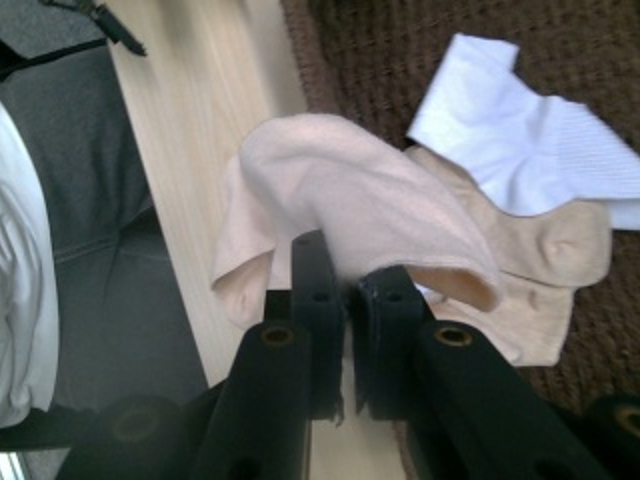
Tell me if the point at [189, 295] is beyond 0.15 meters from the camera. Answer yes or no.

Yes.

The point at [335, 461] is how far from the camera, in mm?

Approx. 350 millimeters.

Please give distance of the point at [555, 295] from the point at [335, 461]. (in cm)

Approx. 20.9 centimeters.

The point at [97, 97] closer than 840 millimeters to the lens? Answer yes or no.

Yes.

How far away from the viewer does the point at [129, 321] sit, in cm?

Approx. 44.2 centimeters.

